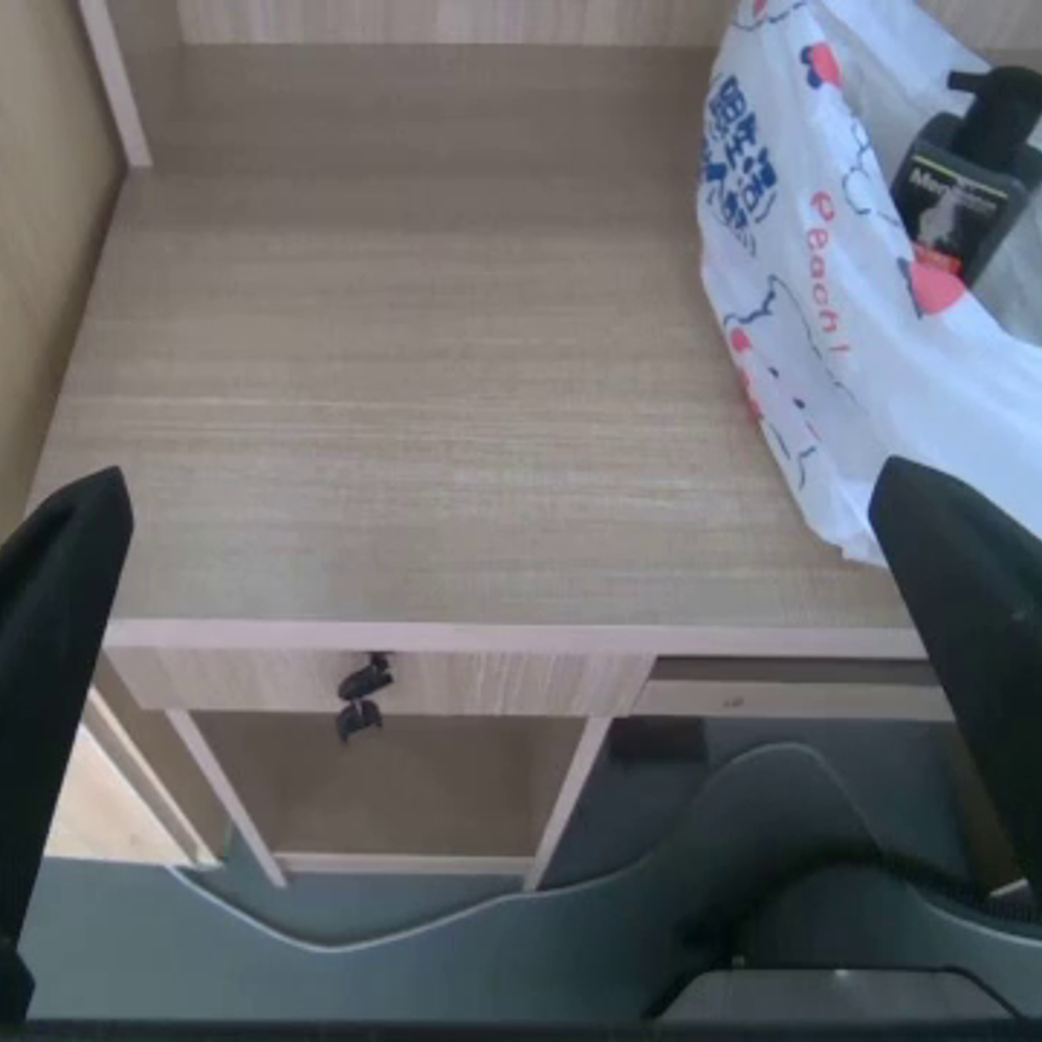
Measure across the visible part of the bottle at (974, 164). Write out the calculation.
Physical size: about 5.9 cm
Opposite edges: (921, 134), (1032, 197)
Size in the image = sqrt((1032 - 921)^2 + (197 - 134)^2) = 128 px
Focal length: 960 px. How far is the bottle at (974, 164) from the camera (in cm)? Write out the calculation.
Depth = focal length * physical size / size in the image = 960 * 5.9 / 128 = 44.2 cm
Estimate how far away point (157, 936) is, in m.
1.006
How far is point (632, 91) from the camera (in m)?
0.649
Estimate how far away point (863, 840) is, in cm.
105.3
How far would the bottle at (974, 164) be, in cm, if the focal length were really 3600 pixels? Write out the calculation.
Depth = focal length * physical size / size in the image = 3600 * 5.9 / 128 = 165.9 cm
